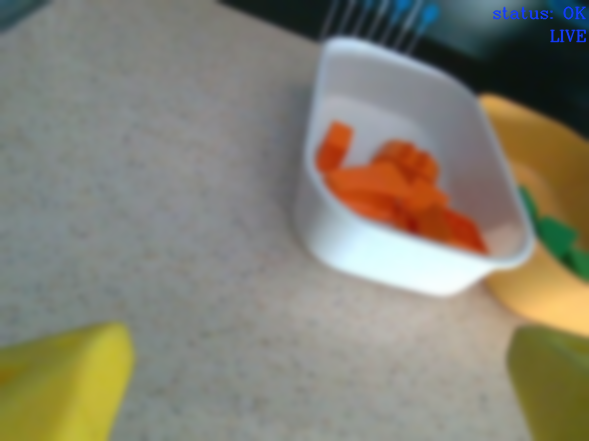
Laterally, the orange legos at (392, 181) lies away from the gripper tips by 6 centimeters right.
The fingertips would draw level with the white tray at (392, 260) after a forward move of 12 centimeters.
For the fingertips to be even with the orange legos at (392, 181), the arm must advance 20 centimeters.
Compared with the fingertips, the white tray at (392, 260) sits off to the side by 4 centimeters right.
